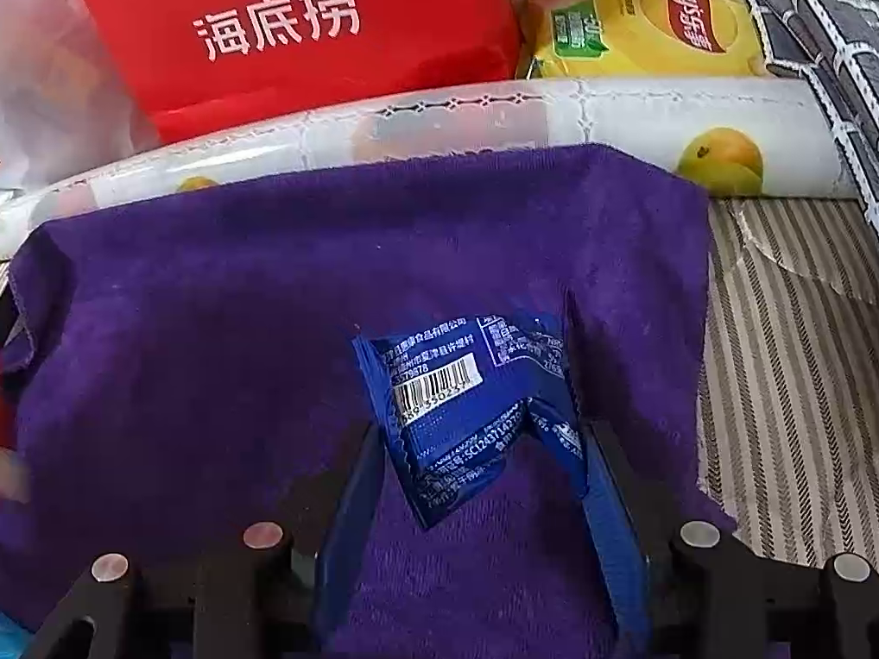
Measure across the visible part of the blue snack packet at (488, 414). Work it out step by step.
Real size ~ 4.2 cm
Edge pixels: (382, 434), (571, 399)
Size in the image = sqrt((571 - 382)**2 + (434 - 399)**2) = 192 px
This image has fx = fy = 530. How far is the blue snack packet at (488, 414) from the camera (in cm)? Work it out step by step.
Depth = focal length * real size / size in the image = 530 * 4.2 / 192 = 11.6 cm
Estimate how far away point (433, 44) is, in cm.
22.8
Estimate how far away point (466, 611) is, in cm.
13.5
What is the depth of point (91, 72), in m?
0.26
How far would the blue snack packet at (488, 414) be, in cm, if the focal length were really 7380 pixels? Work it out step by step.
Depth = focal length * real size / size in the image = 7380 * 4.2 / 192 = 161.4 cm
